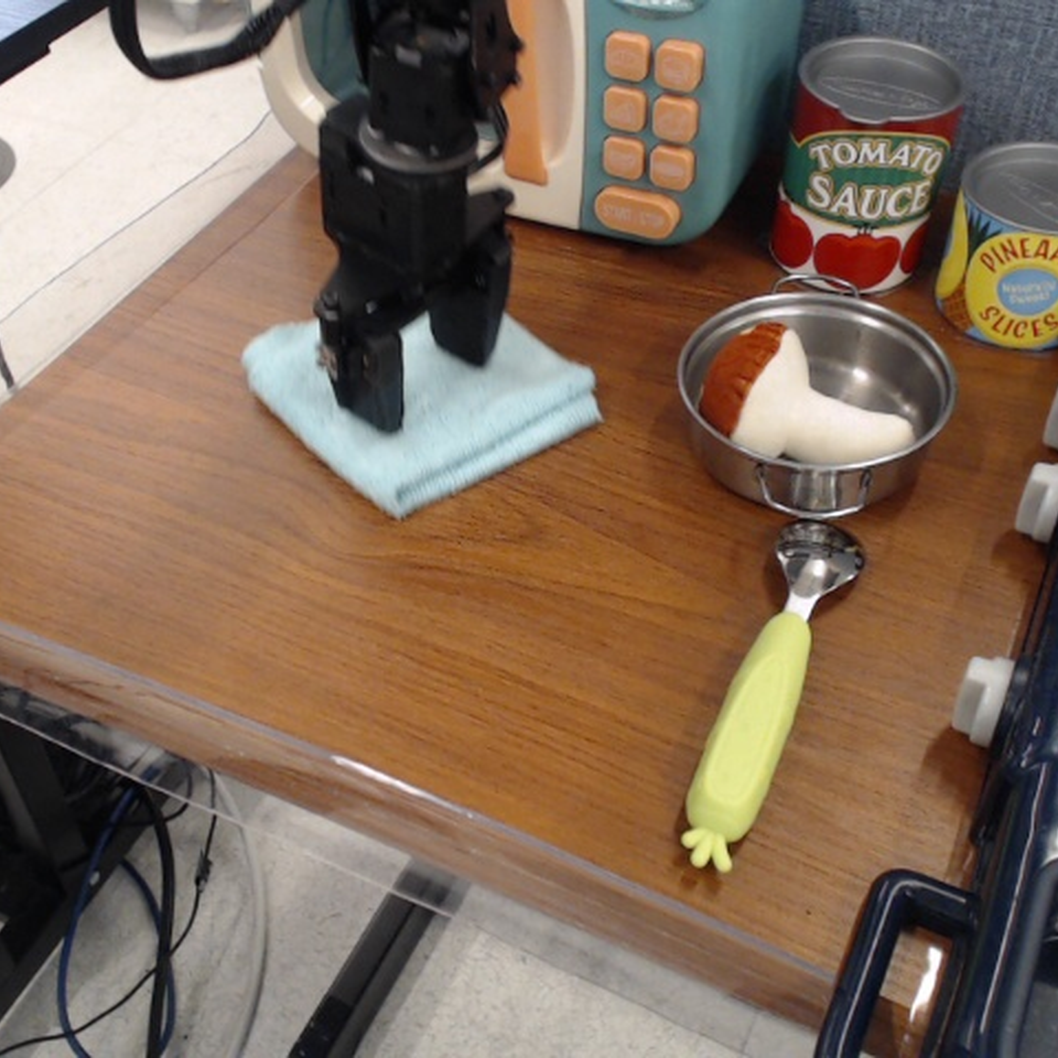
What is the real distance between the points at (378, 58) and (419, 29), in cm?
1.8
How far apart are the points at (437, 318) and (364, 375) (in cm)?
7.2
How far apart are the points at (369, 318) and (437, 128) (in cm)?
7.1
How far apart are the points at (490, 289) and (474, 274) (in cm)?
0.8
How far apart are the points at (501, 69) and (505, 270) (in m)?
0.090
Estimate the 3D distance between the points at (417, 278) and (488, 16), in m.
0.096
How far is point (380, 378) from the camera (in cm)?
47.6
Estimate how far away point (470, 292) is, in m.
0.520
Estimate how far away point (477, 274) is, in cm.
51.2
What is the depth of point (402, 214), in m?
0.457
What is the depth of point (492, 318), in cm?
52.5
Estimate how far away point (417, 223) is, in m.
0.456
